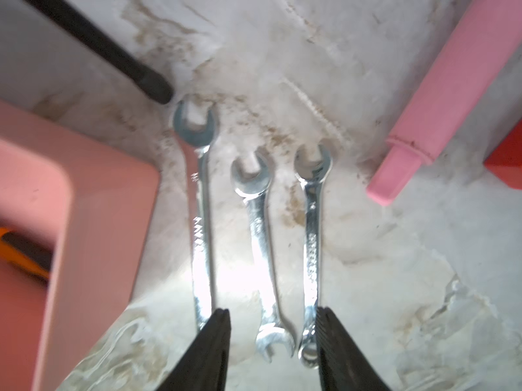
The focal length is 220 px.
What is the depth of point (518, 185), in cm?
14.8
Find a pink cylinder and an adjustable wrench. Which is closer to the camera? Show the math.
Pink cylinder: pixel (494, 25), depth ≈ 12.2 cm
Adjustable wrench: pixel (312, 171), depth ≈ 17.2 cm
Compare the depths: 12.2 < 17.2
Closer to the camera: pink cylinder
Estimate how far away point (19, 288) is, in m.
0.19
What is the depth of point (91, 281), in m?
0.14
